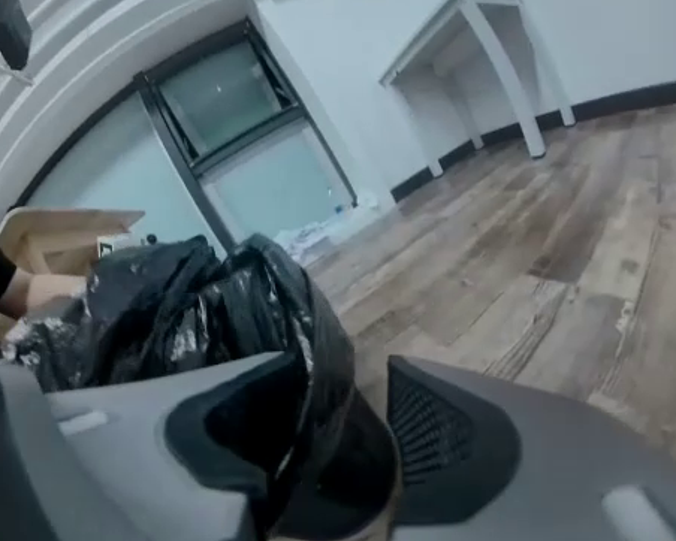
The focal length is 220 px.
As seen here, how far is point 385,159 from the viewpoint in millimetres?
1329

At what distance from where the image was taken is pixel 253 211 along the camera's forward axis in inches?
58.24

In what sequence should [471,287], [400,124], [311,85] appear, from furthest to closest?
1. [400,124]
2. [311,85]
3. [471,287]

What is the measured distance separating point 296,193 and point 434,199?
94.6 centimetres

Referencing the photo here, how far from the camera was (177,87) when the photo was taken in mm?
1149

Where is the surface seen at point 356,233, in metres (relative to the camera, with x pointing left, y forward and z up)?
(-0.108, 1.281, 0.210)

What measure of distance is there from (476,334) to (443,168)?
1490 millimetres

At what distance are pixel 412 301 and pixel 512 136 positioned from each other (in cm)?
159.4

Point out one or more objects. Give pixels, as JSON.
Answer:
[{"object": "dark-framed window", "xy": [228, 103]}]

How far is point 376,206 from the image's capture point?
4.399 feet

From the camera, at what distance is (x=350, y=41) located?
1072 millimetres

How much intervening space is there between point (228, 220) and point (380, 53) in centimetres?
161.5

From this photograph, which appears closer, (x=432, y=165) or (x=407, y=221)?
(x=407, y=221)

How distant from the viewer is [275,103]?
4.636 ft

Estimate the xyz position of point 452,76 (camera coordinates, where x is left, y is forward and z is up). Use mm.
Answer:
(-876, 1221, 1440)

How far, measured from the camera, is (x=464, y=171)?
1161 millimetres

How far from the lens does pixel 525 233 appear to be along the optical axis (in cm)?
42.4

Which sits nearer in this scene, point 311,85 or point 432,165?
point 311,85
